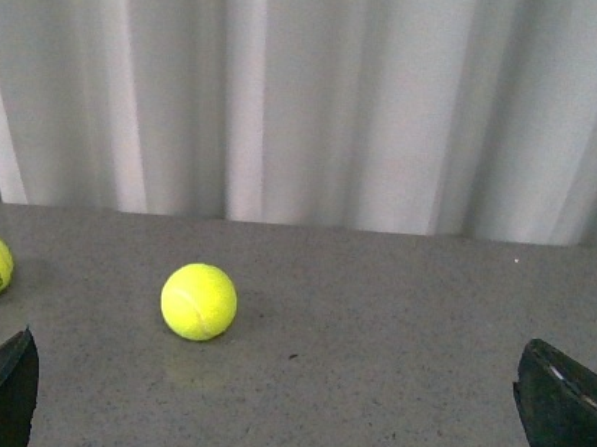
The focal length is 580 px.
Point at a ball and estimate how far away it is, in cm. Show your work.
Pixel: (199, 294)
Endpoints: (199, 264), (199, 339)
Size in pixels = 339 - 264 = 75 px
Actual size ~ 6.6 cm
Distance = focal length * actual size / size in pixels = 580 * 6.6 / 75 = 51.0 cm
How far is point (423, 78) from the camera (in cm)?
60.6
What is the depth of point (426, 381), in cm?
48.4
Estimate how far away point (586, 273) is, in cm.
63.1
